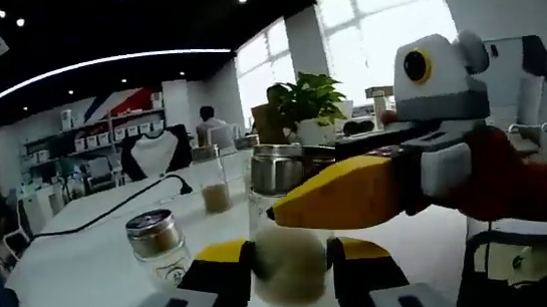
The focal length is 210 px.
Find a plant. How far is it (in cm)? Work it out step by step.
Location: (313, 99)
Endpoints: (278, 115), (335, 89)
Size in pixels = √((335 − 278)² + (115 − 89)²) = 63 px
True size ≈ 30.2 cm
Depth = focal length × true size / size in pixels = 210 × 30.2 / 63 = 100.7 cm
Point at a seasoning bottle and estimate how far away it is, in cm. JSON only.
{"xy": [289, 267], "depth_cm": 8.8}
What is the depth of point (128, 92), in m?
3.73
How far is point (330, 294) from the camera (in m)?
0.14
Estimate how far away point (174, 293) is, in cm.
5.4
